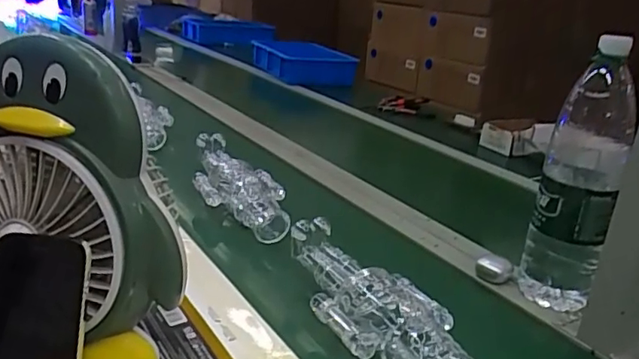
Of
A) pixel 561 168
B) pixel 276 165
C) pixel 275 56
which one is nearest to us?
pixel 561 168

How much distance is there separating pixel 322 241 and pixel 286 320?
0.11 metres

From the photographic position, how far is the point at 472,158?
125.9 cm

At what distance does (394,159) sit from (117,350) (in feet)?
3.25

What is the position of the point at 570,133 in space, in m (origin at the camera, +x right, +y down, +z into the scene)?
(0.289, -0.053, 0.644)

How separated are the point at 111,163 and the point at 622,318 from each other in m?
0.53

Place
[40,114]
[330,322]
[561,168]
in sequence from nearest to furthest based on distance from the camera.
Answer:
[40,114] < [330,322] < [561,168]

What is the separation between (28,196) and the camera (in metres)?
0.47

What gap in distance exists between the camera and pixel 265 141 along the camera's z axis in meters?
1.27

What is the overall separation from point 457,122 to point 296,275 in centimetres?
92.9

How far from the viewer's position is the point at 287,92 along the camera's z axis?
6.177 ft

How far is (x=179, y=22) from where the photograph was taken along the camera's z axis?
2770 mm

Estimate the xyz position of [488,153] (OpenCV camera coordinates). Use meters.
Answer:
(0.383, -0.060, 1.272)

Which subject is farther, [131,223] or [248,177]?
[248,177]

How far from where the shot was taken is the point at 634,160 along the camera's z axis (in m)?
0.56

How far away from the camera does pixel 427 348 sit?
20.65 inches

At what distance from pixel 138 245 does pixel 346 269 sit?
251 millimetres

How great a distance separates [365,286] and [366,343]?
0.07 metres

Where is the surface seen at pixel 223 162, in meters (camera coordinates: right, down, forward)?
(-0.158, -0.027, 0.917)

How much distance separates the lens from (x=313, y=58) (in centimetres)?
178.6

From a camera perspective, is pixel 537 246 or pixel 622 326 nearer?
pixel 622 326

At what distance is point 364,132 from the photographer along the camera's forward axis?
54.83 inches

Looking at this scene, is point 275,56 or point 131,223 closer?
point 131,223
